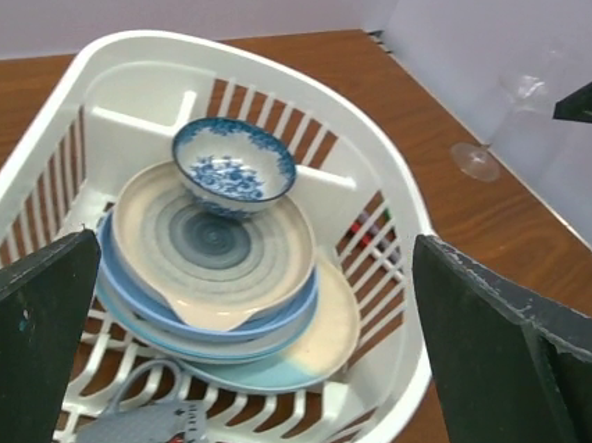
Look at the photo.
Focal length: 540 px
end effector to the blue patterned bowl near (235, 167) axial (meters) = 0.282
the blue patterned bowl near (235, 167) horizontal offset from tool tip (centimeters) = left 3.8
